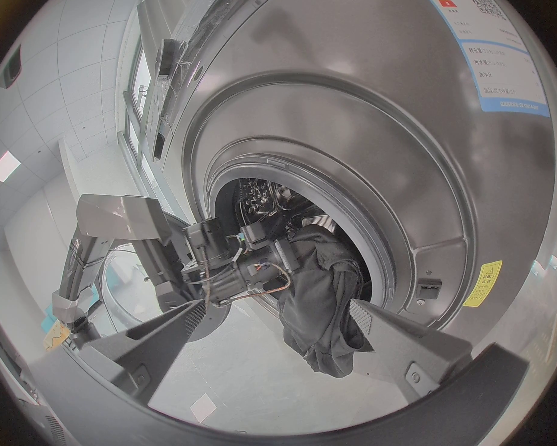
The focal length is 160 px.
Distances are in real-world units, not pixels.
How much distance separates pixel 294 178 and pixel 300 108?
53 millimetres

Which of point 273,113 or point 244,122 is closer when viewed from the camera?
point 273,113

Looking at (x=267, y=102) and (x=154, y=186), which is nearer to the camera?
(x=267, y=102)

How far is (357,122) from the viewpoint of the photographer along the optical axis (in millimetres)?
76

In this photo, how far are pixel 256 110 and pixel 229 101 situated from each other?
3.2cm

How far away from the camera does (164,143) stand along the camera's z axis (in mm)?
237

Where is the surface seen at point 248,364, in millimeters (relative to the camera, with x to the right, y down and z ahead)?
(-118, 556, 479)

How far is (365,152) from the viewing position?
0.085 metres

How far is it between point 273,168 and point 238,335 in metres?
0.777

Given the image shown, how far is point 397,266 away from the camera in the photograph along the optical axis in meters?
0.113

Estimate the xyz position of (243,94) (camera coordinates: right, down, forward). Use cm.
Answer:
(-2.9, -10.6, 10.5)

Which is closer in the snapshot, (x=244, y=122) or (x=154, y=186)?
(x=244, y=122)

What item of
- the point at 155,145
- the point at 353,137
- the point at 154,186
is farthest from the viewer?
the point at 154,186

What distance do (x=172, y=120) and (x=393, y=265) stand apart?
12.60 inches

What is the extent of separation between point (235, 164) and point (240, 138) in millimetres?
31

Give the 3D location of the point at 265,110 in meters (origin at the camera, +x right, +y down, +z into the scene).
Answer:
(-0.010, -0.088, 0.106)

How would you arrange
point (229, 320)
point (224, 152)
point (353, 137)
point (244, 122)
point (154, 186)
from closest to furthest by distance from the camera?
1. point (353, 137)
2. point (244, 122)
3. point (224, 152)
4. point (229, 320)
5. point (154, 186)

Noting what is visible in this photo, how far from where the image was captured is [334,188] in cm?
11.1

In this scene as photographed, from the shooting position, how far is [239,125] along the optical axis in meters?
0.131

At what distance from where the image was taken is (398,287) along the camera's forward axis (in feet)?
0.397

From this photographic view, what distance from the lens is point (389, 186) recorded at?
8.8cm

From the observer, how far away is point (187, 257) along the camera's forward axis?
0.327 m

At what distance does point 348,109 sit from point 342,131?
14 millimetres
